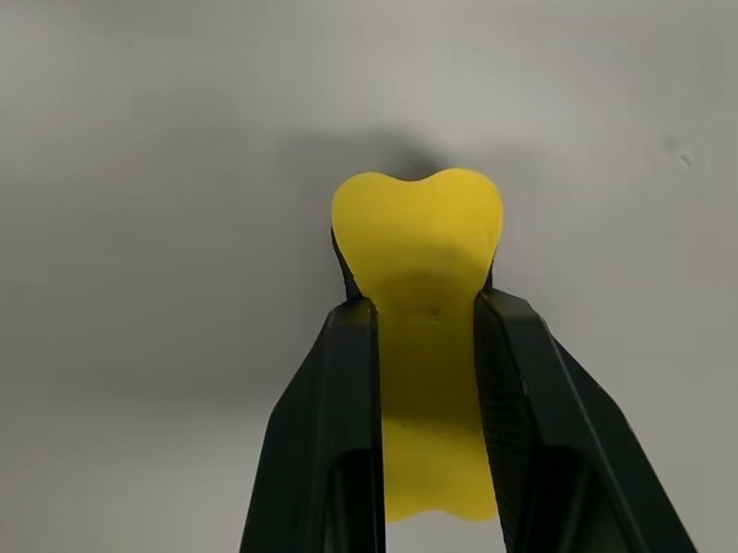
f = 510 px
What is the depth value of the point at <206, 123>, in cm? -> ~10.2 centimetres.
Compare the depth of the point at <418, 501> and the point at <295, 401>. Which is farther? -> The point at <418, 501>.
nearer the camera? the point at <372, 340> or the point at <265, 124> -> The point at <372, 340>.
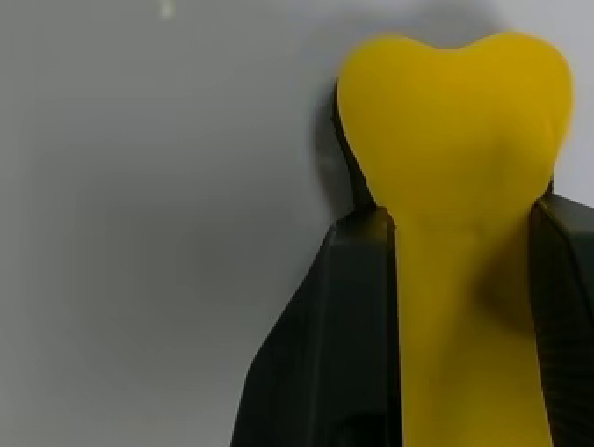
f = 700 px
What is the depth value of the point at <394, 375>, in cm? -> ~6.8 centimetres.
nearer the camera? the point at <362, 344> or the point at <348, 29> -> The point at <362, 344>.
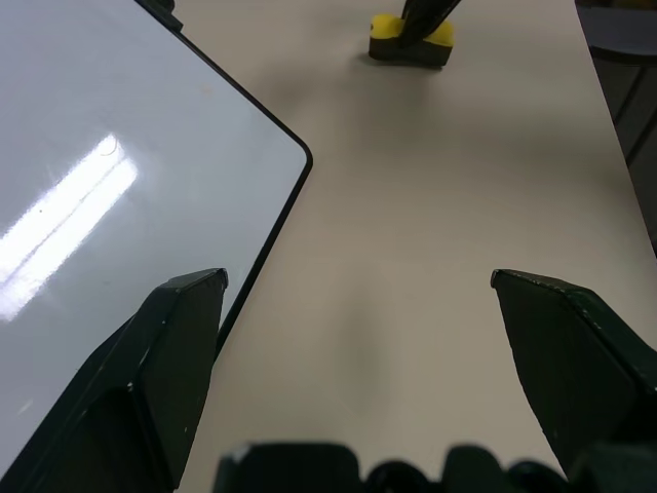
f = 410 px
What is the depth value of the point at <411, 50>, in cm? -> ~32.7 centimetres.
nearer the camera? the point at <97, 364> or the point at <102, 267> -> The point at <97, 364>.
